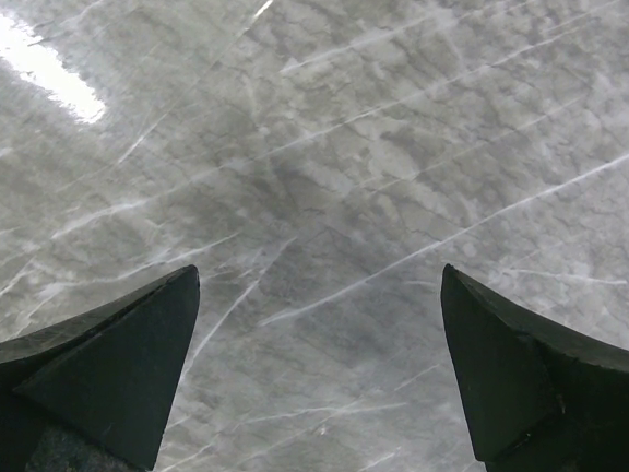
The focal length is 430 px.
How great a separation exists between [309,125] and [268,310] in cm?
9.2

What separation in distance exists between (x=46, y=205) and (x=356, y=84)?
0.444 feet

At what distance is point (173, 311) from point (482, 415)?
89mm

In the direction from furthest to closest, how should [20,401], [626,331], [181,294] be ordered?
1. [626,331]
2. [181,294]
3. [20,401]

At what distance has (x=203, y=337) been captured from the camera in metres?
0.211

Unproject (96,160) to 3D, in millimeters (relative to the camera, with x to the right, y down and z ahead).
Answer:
(-86, -30, 171)

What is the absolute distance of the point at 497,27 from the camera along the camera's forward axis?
0.183 m

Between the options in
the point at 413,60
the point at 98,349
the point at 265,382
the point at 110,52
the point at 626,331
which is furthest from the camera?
the point at 626,331

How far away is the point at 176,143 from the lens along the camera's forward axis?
17.5 cm

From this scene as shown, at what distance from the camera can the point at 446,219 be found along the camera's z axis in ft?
0.702

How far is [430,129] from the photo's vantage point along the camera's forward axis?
0.194 metres

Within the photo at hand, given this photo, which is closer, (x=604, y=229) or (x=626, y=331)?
(x=604, y=229)

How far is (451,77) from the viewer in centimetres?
18.7

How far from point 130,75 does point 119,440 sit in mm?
127

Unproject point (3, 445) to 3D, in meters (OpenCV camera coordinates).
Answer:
(-0.047, 0.031, 0.067)

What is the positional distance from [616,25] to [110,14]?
8.71 inches

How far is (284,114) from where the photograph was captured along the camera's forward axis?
17.9cm

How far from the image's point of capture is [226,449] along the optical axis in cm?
24.1

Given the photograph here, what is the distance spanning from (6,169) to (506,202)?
22.3 centimetres

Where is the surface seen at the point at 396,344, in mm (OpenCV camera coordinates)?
(46, 60, 238)

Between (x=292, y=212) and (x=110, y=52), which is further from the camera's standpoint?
(x=292, y=212)

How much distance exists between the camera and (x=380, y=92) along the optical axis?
0.183 m
